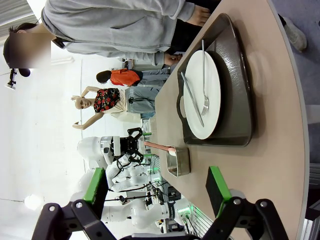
Query: From where the camera stands, is the table seen at (269, 175) or the pan seen at (179, 162) closer?
(a) the pan
(b) the table
Result: b
Query: From where the camera stands, is the tray seen at (240, 99) or the plate seen at (213, 95) closer?
(a) the plate
(b) the tray
Result: b
Query: From where the camera stands, is the point at (289, 184) or the point at (228, 205) closer?
(a) the point at (228, 205)
(b) the point at (289, 184)
Result: a
Query: From where the camera stands, is the point at (20, 102) or the point at (212, 122) closer?
(a) the point at (212, 122)
(b) the point at (20, 102)
Result: a
Query: From where the camera stands, is the point at (215, 156) or the point at (42, 117) closer?
(a) the point at (42, 117)
(b) the point at (215, 156)
Result: b
Query: If I'm looking through this camera, how far away is the point at (75, 178)?
(a) 7.163m
(b) 3.912m
Result: b
